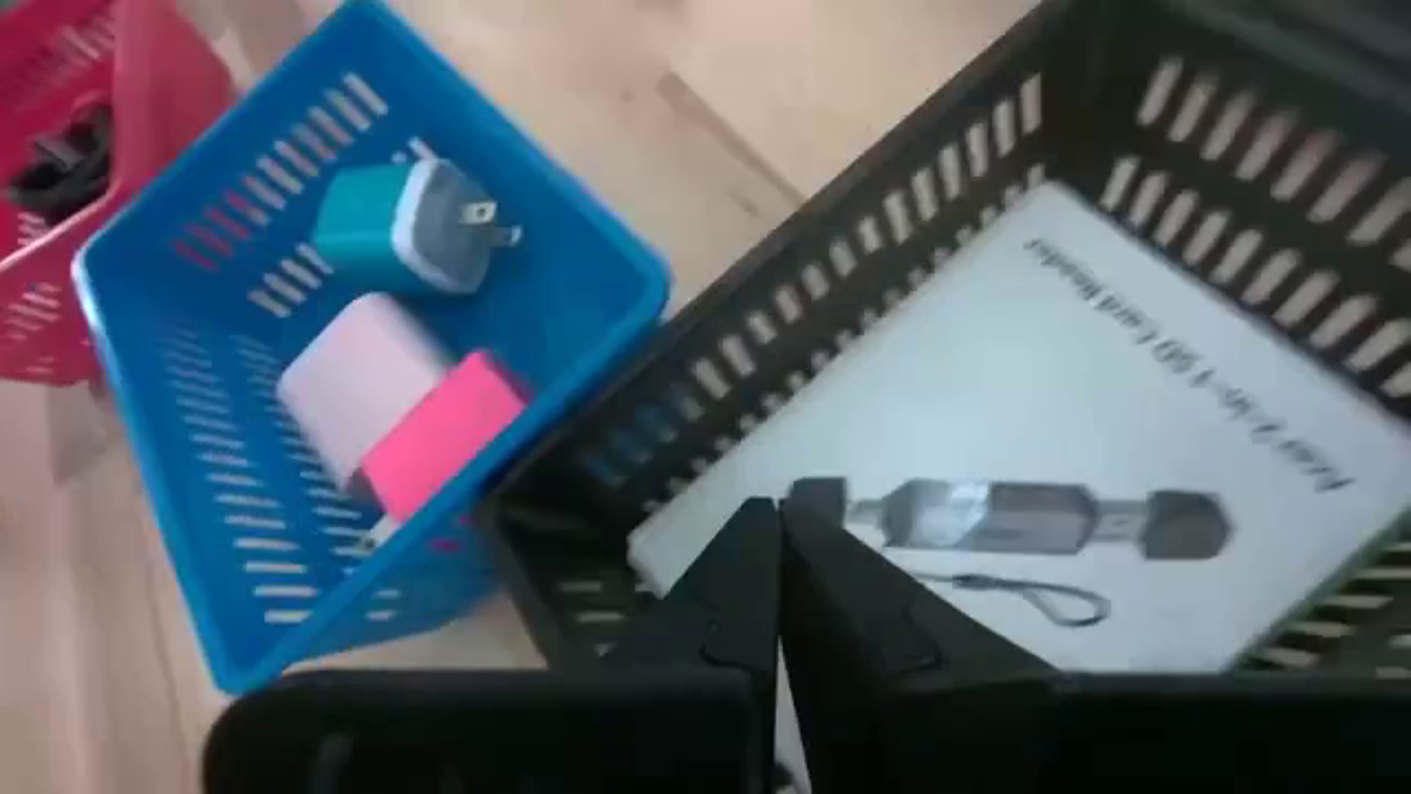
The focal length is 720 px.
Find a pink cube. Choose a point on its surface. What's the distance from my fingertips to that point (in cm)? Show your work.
Where the fingertips would meet: pixel (777, 524), depth ≈ 10.9 cm
Pink cube: pixel (472, 406), depth ≈ 16.5 cm
Ahead = object depth − fingertip depth = 16.5 − 10.9 = 5.6 cm
Right of the fingertips ≈ -6.5 cm
Down from the fingertips ≈ -1.7 cm
Distance = √(ahead² + right² + down²) = √(5.6² + (-6.5)² + (-1.7)²) = 8.7 cm
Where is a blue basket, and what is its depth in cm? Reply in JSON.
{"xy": [212, 294], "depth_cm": 21.4}
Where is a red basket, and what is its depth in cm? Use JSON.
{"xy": [120, 34], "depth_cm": 23.6}
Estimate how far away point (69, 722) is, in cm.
21.7
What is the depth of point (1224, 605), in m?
0.131
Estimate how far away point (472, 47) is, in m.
0.277
